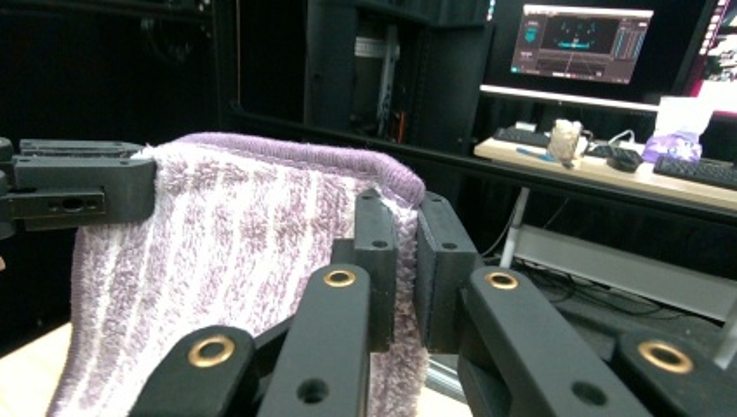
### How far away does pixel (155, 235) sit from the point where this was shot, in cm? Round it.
Roughly 15 cm.

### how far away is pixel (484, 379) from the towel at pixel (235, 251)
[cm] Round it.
Roughly 10 cm.

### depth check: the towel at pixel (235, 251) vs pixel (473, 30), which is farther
It would be pixel (473, 30).

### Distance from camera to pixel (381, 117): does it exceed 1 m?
yes

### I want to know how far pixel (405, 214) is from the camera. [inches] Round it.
4 in.

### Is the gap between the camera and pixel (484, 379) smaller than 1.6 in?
no

